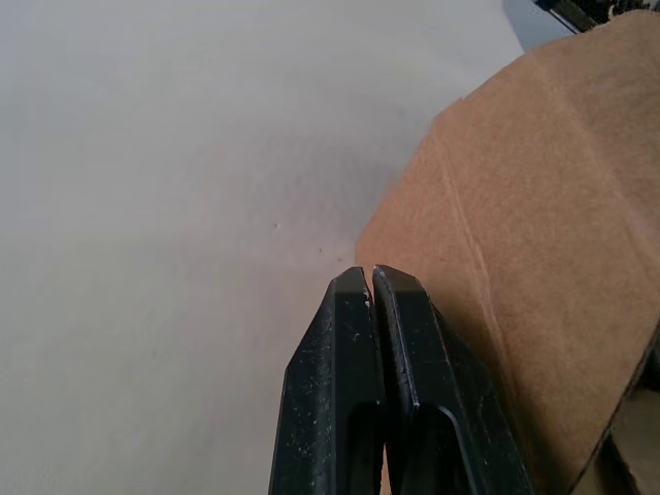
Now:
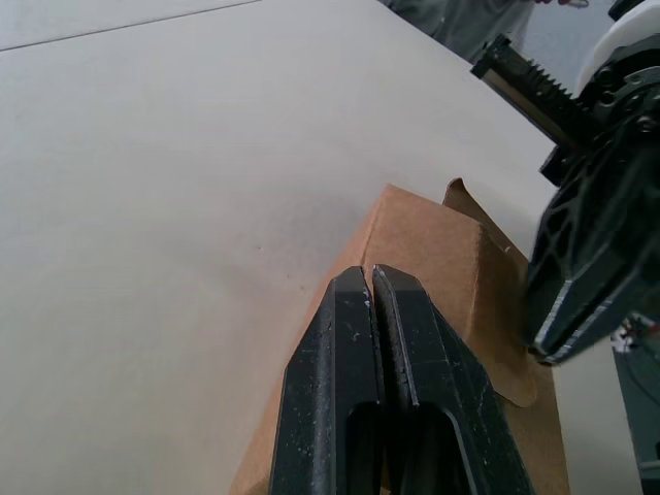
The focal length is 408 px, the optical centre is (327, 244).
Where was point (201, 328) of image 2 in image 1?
[257, 358]
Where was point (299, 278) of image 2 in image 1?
[334, 254]
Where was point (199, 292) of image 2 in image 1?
[234, 311]
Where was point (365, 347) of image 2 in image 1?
on the gripper
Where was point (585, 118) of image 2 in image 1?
out of view
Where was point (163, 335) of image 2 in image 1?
[218, 386]
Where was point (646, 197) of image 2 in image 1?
out of view
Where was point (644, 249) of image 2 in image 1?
moved
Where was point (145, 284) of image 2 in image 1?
[165, 324]
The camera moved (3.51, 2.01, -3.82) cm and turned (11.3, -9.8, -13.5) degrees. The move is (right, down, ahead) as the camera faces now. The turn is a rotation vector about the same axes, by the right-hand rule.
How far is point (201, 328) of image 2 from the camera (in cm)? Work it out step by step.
In image 1: (257, 358)
Lens distortion: small
Corrected for the turn = (257, 358) rotated by (-11.3, 9.8, 13.5) degrees = (289, 434)
Disparity in y = 434 - 328 = 106 px
Pixels from centre = 434 - 244 = 190 px
Depth = (focal length * move down - pixels from centre * move ahead) / disparity = (408 * 2.01 - 190 * (-3.82)) / 106 = (820.08 - (-725.8)) / 106 = 1545.88 / 106 = 14.6 cm
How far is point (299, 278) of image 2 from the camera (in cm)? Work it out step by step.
In image 1: (334, 254)
Lens distortion: small
Corrected for the turn = (334, 254) rotated by (-11.3, 9.8, 13.5) degrees = (393, 346)
Disparity in x = 393 - 299 = 94 px
Pixels from centre = 393 - 327 = 66 px
Depth = (focal length * move right - pixels from centre * move ahead) / disparity = (408 * 3.51 - 66 * (-3.82)) / 94 = (1432.08 - (-252.12)) / 94 = 1684.2 / 94 = 17.9 cm
